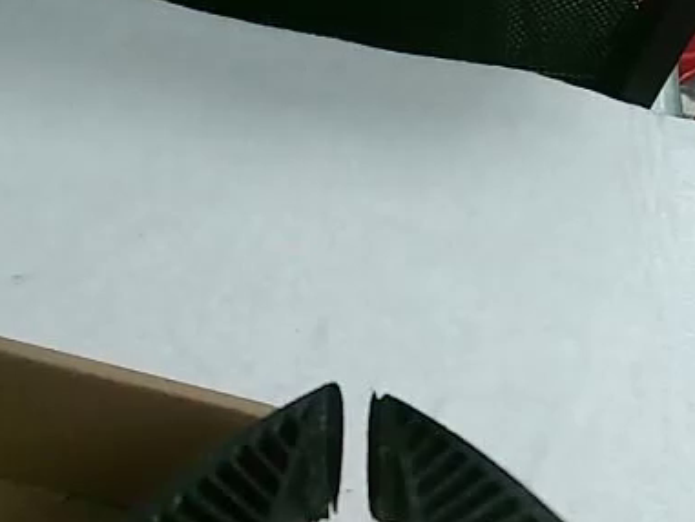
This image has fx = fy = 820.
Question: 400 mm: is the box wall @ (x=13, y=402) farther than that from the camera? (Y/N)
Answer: N

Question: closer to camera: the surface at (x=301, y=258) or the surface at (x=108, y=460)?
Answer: the surface at (x=108, y=460)

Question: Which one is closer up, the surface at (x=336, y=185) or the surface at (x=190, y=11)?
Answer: the surface at (x=336, y=185)

